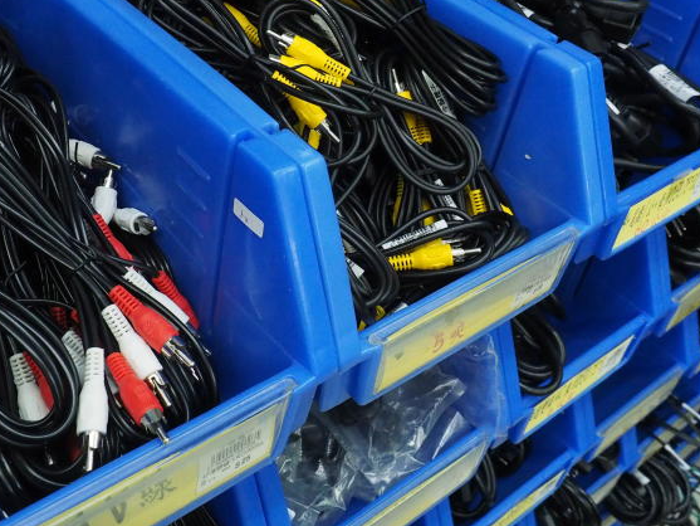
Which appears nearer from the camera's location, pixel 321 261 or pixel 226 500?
pixel 321 261

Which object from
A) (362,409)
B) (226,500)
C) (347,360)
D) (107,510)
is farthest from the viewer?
(362,409)

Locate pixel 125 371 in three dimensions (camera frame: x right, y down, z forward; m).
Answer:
(-0.13, 0.06, 0.48)

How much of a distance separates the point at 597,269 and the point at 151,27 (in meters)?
0.65

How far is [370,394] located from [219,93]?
8.9 inches

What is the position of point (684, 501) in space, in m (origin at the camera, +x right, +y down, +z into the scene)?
(0.58, 0.41, 1.47)

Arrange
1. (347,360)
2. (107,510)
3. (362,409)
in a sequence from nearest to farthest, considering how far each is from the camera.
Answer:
(107,510), (347,360), (362,409)

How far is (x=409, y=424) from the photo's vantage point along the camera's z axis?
801 mm

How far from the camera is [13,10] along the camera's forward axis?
0.69m

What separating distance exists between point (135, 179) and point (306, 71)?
0.16 m

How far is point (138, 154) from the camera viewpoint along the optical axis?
23.3 inches

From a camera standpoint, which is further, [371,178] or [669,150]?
[669,150]

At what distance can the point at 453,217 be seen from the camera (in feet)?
2.14

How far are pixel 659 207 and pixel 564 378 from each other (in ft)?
0.67

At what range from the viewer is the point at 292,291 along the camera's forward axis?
48 centimetres

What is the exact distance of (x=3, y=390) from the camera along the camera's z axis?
0.49m

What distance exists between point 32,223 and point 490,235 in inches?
13.9

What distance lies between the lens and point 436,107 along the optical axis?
718mm

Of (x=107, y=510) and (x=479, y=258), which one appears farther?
(x=479, y=258)

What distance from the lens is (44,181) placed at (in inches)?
22.4

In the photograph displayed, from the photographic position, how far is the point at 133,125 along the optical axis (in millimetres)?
584

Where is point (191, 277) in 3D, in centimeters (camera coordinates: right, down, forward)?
(-12, 1, 58)

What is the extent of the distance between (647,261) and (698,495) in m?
1.14
